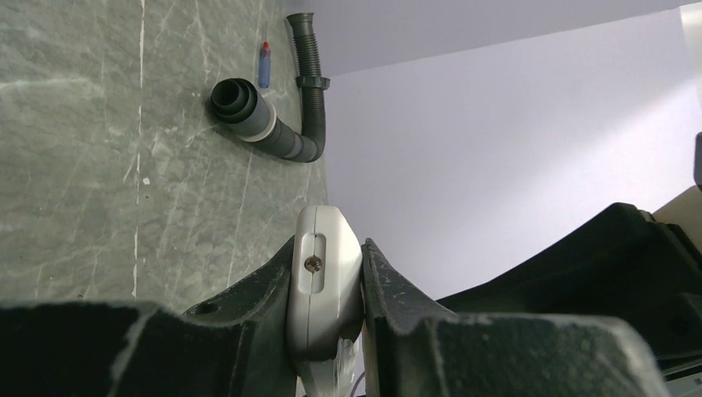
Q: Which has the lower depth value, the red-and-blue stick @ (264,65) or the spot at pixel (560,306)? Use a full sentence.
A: In this photo, of the red-and-blue stick @ (264,65) and the spot at pixel (560,306), the one closer to the camera is the spot at pixel (560,306).
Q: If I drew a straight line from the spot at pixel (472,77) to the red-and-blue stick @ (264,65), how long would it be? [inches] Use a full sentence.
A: From the spot at pixel (472,77) to the red-and-blue stick @ (264,65) it is 22.6 inches.
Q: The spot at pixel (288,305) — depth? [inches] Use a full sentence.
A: From the lens, the spot at pixel (288,305) is about 3.9 inches away.
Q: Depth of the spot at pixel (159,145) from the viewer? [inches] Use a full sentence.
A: The range from the camera to the spot at pixel (159,145) is 11.7 inches.
